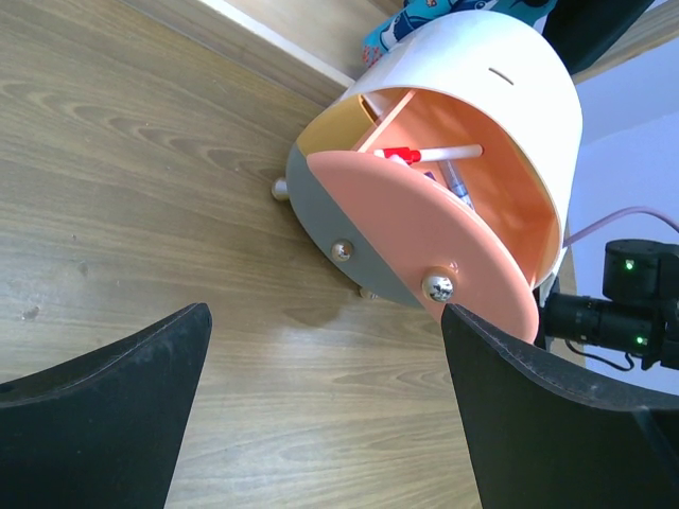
**Work out how far the point at [355, 146] is from the camera's viewpoint. I need it in inches. Leave out the unit.**
10.3

**Give me the range from the camera to the yellow drawer at [329, 127]. I need it in inches. Leave out the unit.**
12.6

**What's the distance from my viewpoint to the red-capped white pen at [424, 155], in inches? Leave out the unit.**
11.9

**depth of the point at [658, 358]
I need it in inches. Leave out the unit.**
16.9

**Let me know how far beyond the point at [86, 118] the point at [585, 320] sits along the viewing direction. I need it in inches. Leave out the unit.**
5.1

**distance from camera to the point at [355, 328], in inches? Leave out the unit.**
19.1

**Less than 5 inches from the camera: is that where the point at [336, 128] is?**
Nope.

**What distance is the point at [325, 119] from the camera at, in inches? Leave out the unit.**
12.6

